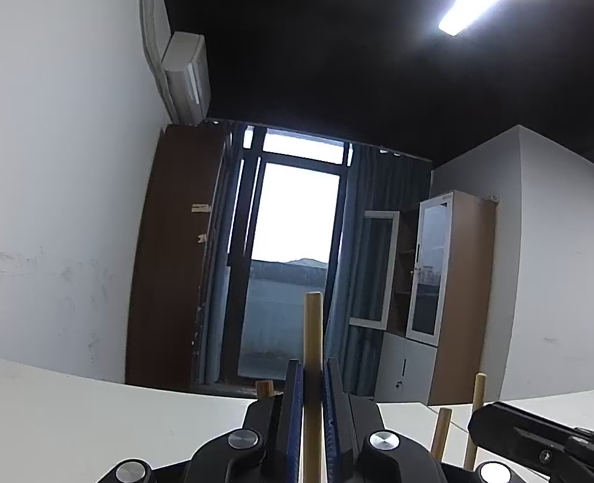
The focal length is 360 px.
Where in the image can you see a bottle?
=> Not in view
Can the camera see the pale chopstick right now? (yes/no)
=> Yes
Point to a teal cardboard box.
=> Not in the image
